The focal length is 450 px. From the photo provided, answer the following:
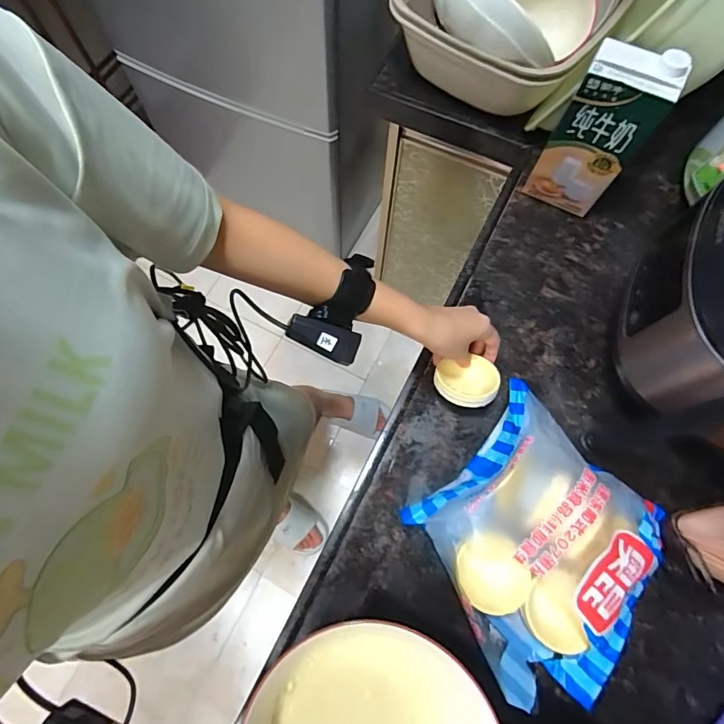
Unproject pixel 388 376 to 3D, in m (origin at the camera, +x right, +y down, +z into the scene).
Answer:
(0.070, 0.034, 1.288)

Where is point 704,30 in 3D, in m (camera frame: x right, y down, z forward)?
(0.337, -0.329, 0.443)

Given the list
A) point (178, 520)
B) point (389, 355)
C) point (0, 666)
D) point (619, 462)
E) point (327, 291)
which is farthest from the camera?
point (389, 355)

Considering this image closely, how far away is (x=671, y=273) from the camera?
0.461 metres

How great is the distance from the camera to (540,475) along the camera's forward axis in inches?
17.82

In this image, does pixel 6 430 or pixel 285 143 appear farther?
pixel 285 143

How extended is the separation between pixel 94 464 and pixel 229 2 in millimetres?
806

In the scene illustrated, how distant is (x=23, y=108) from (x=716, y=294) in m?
0.491

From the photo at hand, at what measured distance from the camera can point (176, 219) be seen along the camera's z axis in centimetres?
28.7

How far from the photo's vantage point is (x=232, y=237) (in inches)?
13.87

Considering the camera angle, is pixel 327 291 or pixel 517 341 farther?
pixel 517 341

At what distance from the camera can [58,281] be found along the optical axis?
7.18 inches

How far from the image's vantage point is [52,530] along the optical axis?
0.194 meters

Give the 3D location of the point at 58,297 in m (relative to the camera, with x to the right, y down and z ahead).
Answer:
(-0.129, -0.028, 0.182)

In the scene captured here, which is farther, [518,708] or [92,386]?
[518,708]

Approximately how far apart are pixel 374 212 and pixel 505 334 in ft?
2.981

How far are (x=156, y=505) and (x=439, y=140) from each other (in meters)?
0.663

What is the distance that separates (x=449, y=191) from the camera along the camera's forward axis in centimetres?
81.6

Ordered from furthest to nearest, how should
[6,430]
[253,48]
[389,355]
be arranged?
[389,355]
[253,48]
[6,430]

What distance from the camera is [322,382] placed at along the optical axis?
1.300 metres

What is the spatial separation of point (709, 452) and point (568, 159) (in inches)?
14.49

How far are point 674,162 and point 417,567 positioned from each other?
2.096 ft

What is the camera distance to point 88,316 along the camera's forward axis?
7.60 inches
